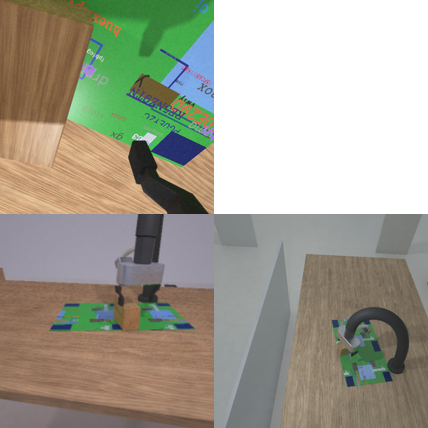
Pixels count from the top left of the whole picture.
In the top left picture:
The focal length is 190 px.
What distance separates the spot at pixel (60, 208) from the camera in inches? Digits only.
12.2
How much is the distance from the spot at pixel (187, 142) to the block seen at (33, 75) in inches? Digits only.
8.1
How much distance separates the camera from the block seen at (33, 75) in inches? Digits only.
3.9
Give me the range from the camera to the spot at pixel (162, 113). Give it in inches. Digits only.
8.5
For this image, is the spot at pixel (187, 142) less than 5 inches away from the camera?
no
